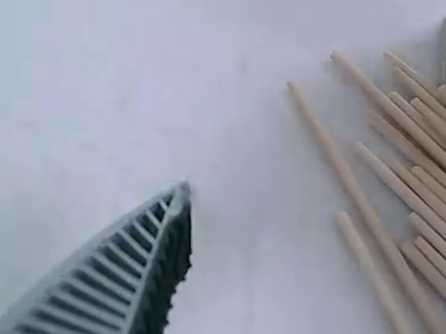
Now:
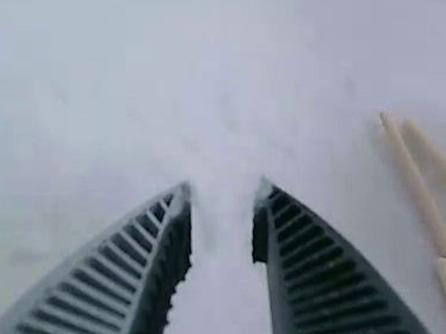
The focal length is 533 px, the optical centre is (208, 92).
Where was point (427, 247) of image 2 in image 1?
[329, 203]
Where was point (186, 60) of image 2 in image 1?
[88, 66]
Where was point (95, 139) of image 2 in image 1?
[7, 158]
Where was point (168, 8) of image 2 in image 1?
[64, 18]
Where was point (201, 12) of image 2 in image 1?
[97, 17]
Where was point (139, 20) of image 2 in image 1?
[36, 34]
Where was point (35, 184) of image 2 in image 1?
out of view
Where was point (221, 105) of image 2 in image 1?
[127, 104]
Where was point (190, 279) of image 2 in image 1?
hidden
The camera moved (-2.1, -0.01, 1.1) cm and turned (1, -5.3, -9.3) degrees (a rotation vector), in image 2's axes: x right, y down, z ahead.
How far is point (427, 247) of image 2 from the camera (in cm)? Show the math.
In image 1: (329, 203)
Lens distortion: small
Corrected for the turn = (329, 203) rotated by (-1, 5.3, 9.3) degrees = (361, 238)
Parallax in x = 361 - 427 = -66 px
Pixels from centre = 361 - 208 = 153 px
Depth = (focal length × move right - pixels from centre × move ahead) / parallax = (533 × (-2.1) - 153 × 1.1) / (-66) = (-1119.3 - 168.3) / (-66) = -1287.6 / (-66) = 19.5 cm
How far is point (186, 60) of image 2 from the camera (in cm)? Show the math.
In image 1: (88, 66)
Lens distortion: small
Corrected for the turn = (88, 66) rotated by (-1, 5.3, 9.3) degrees = (144, 61)
Parallax in x = 144 - 186 = -42 px
Pixels from centre = 144 - 208 = -64 px
Depth = (focal length × move right - pixels from centre × move ahead) / parallax = (533 × (-2.1) - (-64) × 1.1) / (-42) = (-1119.3 - (-70.4)) / (-42) = -1048.9 / (-42) = 25.0 cm
